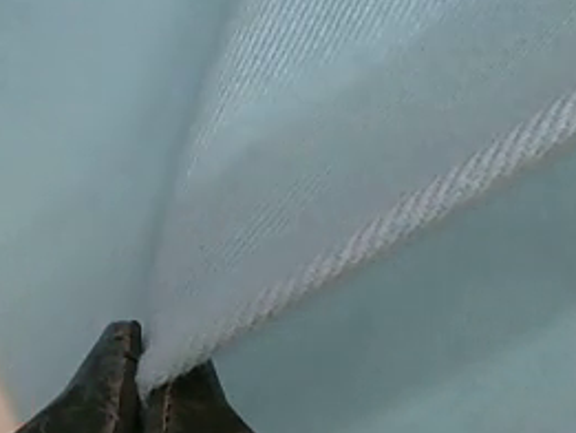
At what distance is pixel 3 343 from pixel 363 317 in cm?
9.2

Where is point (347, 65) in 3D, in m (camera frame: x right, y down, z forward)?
(0.011, -0.029, 0.168)

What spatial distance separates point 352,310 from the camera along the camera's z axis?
0.693 feet

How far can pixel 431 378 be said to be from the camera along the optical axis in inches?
8.44

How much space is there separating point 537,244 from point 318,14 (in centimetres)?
7.8

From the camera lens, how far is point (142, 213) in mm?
208

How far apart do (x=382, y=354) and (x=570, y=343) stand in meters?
0.044

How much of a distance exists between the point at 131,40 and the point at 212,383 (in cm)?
11.0

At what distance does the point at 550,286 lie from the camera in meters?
0.208

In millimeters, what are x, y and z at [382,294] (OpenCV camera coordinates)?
(23, 19, 210)

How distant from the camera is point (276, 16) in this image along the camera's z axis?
0.168 meters

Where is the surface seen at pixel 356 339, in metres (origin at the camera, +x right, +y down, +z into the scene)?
(0.017, 0.030, 0.213)

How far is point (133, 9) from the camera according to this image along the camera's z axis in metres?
0.197

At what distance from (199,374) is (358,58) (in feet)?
0.252

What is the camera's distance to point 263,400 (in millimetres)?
217

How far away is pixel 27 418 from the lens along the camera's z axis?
0.220 meters

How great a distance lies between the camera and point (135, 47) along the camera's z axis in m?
0.199

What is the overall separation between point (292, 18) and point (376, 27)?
0.016 metres
